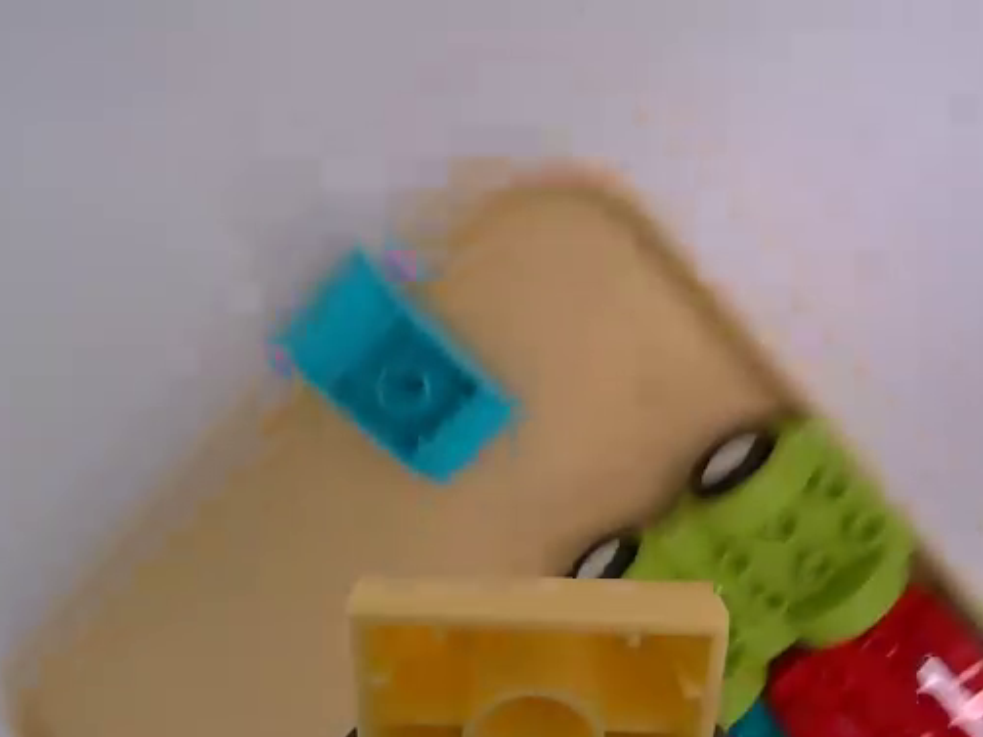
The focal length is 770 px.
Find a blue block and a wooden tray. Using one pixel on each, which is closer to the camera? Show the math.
Blue block: pixel (385, 362), depth: about 18.9 cm
Wooden tray: pixel (186, 689), depth: about 25.6 cm
Comparison: 18.9 < 25.6
Answer: blue block
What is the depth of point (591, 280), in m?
0.207
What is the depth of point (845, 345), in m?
0.213
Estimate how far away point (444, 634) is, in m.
0.067
